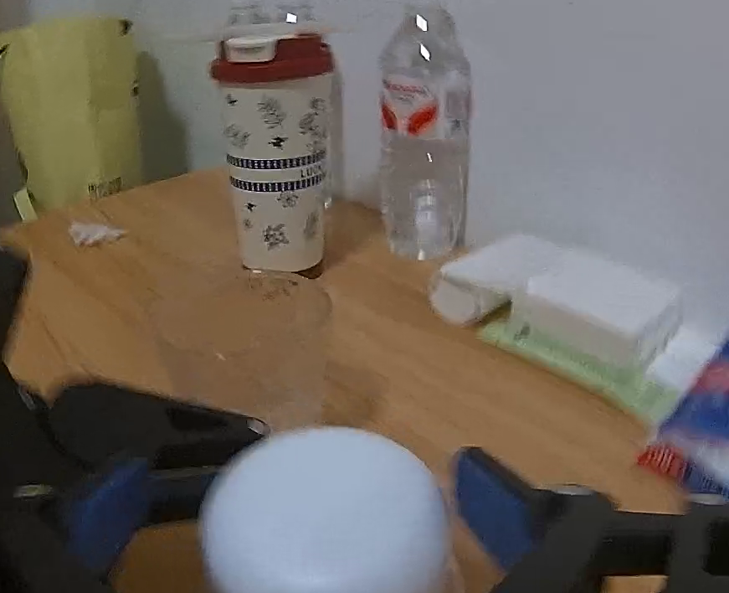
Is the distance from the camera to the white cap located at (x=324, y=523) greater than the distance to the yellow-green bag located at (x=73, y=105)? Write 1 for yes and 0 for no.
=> 0
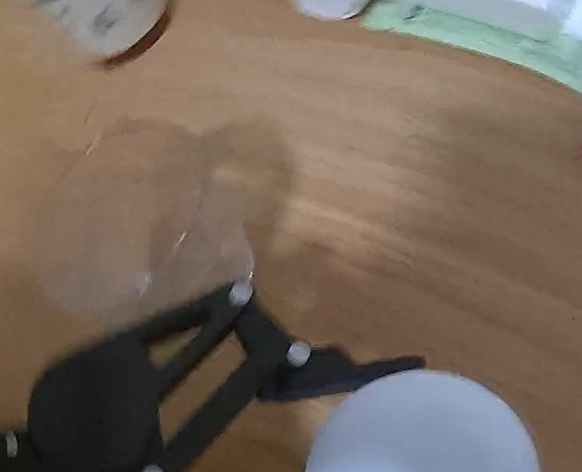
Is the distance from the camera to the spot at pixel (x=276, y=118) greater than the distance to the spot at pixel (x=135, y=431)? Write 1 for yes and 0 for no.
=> 1
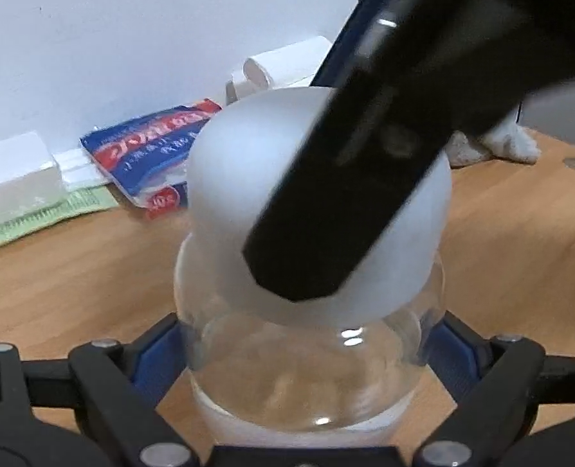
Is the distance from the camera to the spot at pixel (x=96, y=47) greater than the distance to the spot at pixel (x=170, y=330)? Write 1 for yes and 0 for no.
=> 1
